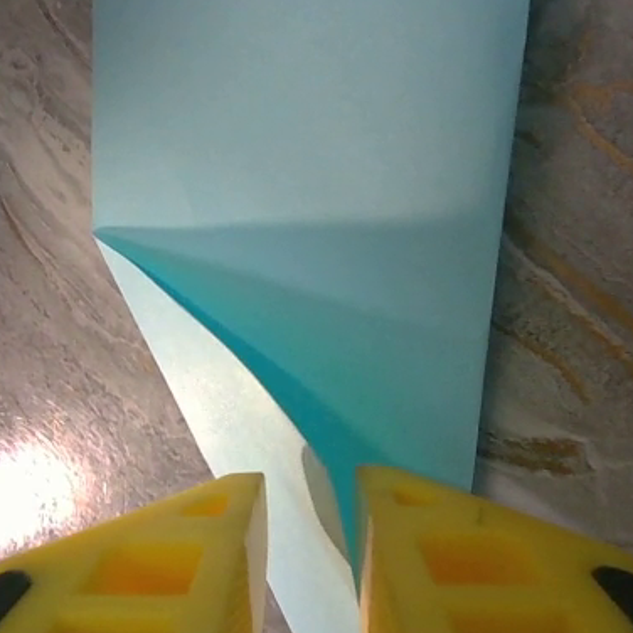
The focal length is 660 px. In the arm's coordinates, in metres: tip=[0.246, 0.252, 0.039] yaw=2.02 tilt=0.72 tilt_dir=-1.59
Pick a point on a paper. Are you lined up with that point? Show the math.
Paper: pixel (319, 100)
Spot straight below the gripper: (393, 444)
Offset right in the picture ≈ -0.013 m
Offset up in the picture ≈ 0.058 m
Picture right, in the arm's axes = (cos(yaw), sin(yaw)) = (cos(2.02), sin(2.02)) = (-0.434, 0.901)
Picture up, in the arm's axes = (-sin(yaw), cos(yaw)) = (-0.901, -0.434)
Move = offset right × picture right + offset up × picture up = -0.013 × (-0.434, 0.901) + 0.058 × (-0.901, -0.434) = (-0.047, -0.037) m
Goal = tip + move = (0.246, 0.252) + (-0.047, -0.037) = (0.199, 0.215) m
Distance to move = √((-0.047)² + (-0.037)²) = 0.060 m
Lined up (within 0.02 m)? 0.060 ≥ 0.02, so no
